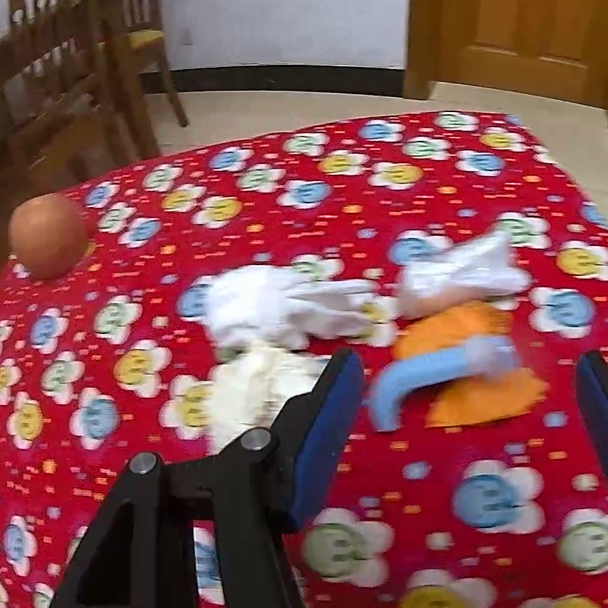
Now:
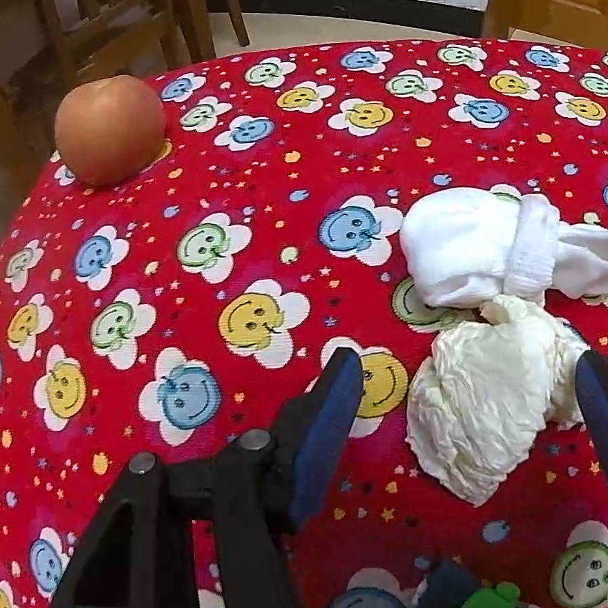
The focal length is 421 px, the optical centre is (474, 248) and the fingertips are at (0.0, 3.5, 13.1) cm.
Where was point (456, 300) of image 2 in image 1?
[233, 344]
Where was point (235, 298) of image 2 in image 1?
[127, 353]
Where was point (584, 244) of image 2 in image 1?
[312, 299]
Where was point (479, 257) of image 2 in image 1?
[238, 315]
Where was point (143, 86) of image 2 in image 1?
[67, 201]
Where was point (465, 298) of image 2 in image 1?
[238, 343]
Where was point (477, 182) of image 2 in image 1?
[287, 255]
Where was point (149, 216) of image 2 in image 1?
[77, 300]
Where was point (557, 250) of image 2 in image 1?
[287, 305]
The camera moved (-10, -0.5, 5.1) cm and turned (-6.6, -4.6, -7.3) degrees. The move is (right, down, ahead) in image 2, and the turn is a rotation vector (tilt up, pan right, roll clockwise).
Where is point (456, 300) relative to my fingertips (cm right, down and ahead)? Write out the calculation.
Match in image 1: (233, 344)
Lens distortion: too large to triangulate
Depth by eye ~ 13.6 cm
Right of the camera = (x - centre x) * depth / focal length = (456 - 474) * 13.6 / 421 = -0.6 cm
Down from the camera = (y - centre y) * depth / focal length = (300 - 248) * 13.6 / 421 = 1.7 cm
From the fingertips = (right, down, depth) - fingertips = (-0.6, 1.7, 13.6) - (0.0, 3.5, 13.1) = (-0.6, -1.8, 0.5) cm
Is that point where the fingertips would close? maybe
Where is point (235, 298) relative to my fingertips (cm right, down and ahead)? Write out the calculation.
Match in image 1: (127, 353)
Lens distortion: too large to triangulate
Depth by eye ~ 15.4 cm
Right of the camera ~ -9.9 cm
Down from the camera ~ 2.1 cm
From the fingertips = (right, down, depth) - fingertips = (-9.9, 2.1, 15.4) - (0.0, 3.5, 13.1) = (-9.9, -1.4, 2.3) cm
Is that point where the fingertips would close? no
